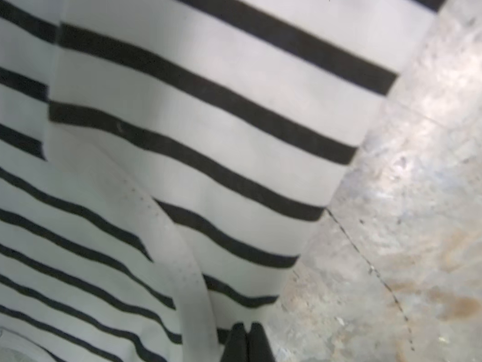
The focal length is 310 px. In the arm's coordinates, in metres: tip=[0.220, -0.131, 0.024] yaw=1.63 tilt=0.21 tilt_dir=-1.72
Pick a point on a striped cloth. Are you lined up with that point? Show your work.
Striped cloth: pixel (110, 64)
Spot straight below the gripper: (250, 304)
Error right in the picture ≈ -0.039 m
Error up in the picture ≈ 0.072 m
Picture right, in the arm's axes = (cos(yaw), sin(yaw)) = (cos(1.63), sin(1.63)) = (-0.059, 0.998)
Picture up, in the arm's axes = (-sin(yaw), cos(yaw)) = (-0.998, -0.059)
Move = error right * picture right + error up * picture up = -0.039 * (-0.059, 0.998) + 0.072 * (-0.998, -0.059) = (-0.070, -0.043) m
New position = tip + move = (0.220, -0.131) + (-0.070, -0.043) = (0.150, -0.174) m
Distance to move = sqrt((-0.070)^2 + (-0.043)^2) = 0.082 m
Lined up (within 0.02 m)? 0.082 >= 0.02, so no
